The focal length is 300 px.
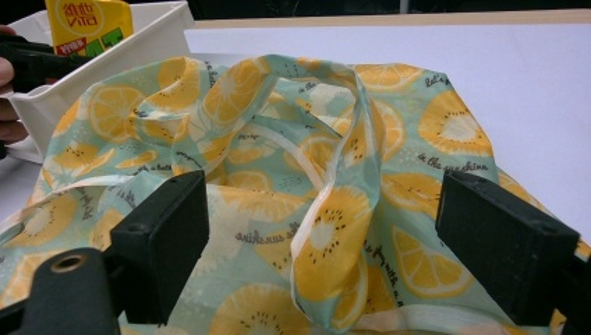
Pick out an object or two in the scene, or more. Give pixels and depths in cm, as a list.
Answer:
- bag strap (335, 210): 11.8 cm

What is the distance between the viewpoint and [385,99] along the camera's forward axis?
0.627 ft

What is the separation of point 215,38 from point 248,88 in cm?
36.9

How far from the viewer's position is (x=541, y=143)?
0.21 m

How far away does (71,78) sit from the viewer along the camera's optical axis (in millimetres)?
240

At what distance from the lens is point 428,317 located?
0.11 metres

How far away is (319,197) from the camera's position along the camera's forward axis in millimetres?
132

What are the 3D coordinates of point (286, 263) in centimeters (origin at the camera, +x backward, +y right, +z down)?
(-12.8, -0.4, 4.0)

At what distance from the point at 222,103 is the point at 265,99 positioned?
0.03 meters

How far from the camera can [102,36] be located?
0.945 ft

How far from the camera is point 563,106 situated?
233mm

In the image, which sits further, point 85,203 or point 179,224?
point 85,203

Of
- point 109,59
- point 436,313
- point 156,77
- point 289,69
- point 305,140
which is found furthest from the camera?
point 109,59

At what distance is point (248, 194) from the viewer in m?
0.14

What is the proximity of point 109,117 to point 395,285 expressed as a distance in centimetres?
21.4

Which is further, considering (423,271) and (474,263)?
(423,271)

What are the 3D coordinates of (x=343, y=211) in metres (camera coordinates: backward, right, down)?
(-0.113, 0.018, 0.017)

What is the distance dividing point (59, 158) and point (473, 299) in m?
0.25
